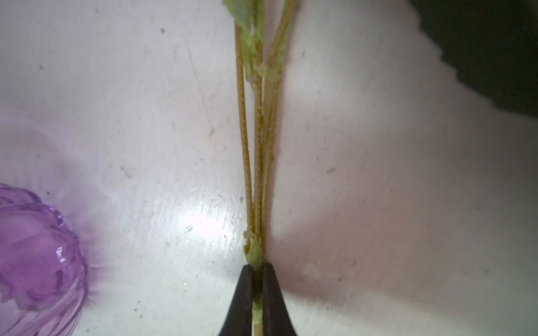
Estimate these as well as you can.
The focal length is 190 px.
Question: Camera distance of the spot at (245,110)? Reply in plain English.
Answer: About 84 mm from the camera.

Question: how far is it the spot at (110,56) to the spot at (173,22)
Reply in plain English.
Answer: approx 35 mm

Question: What's the depth of the spot at (173,22) in this frame? Reply in plain English.
Answer: It's roughly 81 mm from the lens.

Question: Looking at this photo, what's the depth of the spot at (110,56)? Reply in plain English.
Answer: It's 88 mm away.

Question: I'd like the distance from the camera to the spot at (390,248). Reply in plain English.
Answer: I'd say 85 mm.

Question: Is the camera more than 190 mm away from the spot at (406,215)?
Answer: No

Question: Along the viewing direction, how far away is the spot at (279,199)? Reply in plain English.
Answer: I'd estimate 90 mm.

